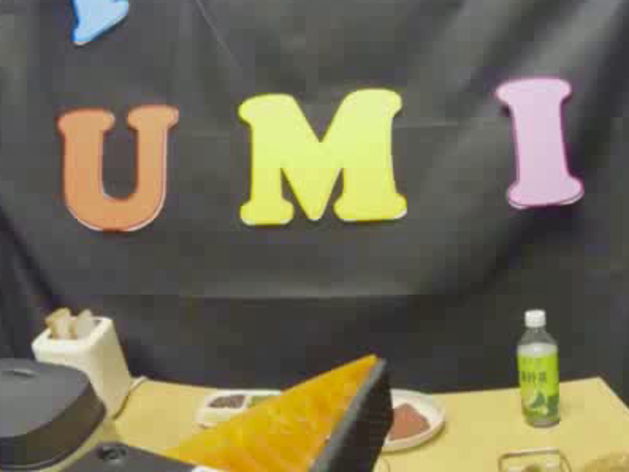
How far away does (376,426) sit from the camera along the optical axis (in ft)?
0.454

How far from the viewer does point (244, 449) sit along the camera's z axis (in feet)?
0.361

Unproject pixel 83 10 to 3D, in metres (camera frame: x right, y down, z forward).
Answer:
(-0.650, -0.584, 1.091)

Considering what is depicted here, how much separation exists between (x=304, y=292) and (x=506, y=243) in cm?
44.1

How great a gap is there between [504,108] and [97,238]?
975mm

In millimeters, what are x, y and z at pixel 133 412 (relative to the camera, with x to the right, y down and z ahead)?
(-374, 380, 884)

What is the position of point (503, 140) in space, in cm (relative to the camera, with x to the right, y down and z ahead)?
(38.2, -22.2, 96.8)

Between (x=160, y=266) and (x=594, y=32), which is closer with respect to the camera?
(x=594, y=32)

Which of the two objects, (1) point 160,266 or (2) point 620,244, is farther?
(1) point 160,266

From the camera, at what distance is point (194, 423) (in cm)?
84.7

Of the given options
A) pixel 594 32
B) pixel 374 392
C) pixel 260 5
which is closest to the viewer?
pixel 374 392

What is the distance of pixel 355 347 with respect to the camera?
1085 millimetres

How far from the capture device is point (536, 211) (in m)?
0.968

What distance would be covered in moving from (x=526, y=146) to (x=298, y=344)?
0.685 meters

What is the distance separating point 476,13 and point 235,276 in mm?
834

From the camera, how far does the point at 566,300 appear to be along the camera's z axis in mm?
971

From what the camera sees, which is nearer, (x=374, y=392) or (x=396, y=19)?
(x=374, y=392)

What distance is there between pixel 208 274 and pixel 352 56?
0.617 m

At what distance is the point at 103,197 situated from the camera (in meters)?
1.116

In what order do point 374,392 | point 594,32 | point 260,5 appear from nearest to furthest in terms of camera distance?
point 374,392 → point 594,32 → point 260,5

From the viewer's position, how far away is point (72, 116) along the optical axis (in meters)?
1.110

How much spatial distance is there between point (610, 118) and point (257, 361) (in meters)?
0.987

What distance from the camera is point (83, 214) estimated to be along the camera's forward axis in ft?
3.673
